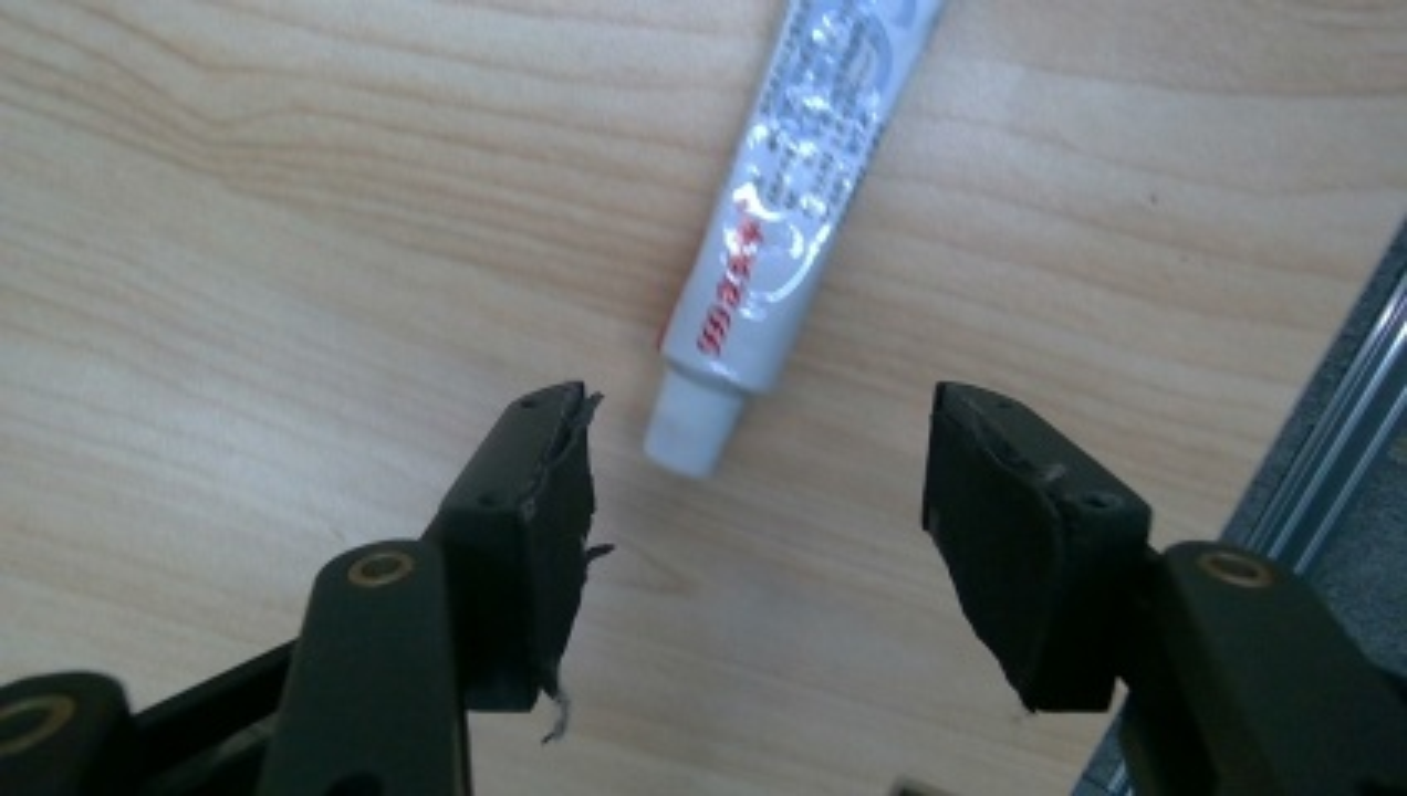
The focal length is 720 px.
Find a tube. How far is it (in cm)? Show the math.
Location: (781, 233)
Edges: (722, 197), (828, 245)
Size in the image = √((828 - 722)² + (245 - 197)²) = 116 px
Real size ≈ 1.8 cm
Distance from the camera = focal length × real size / size in the image = 720 × 1.8 / 116 = 11.2 cm
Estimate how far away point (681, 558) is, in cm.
14.7
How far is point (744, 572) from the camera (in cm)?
14.8
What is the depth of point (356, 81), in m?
0.122
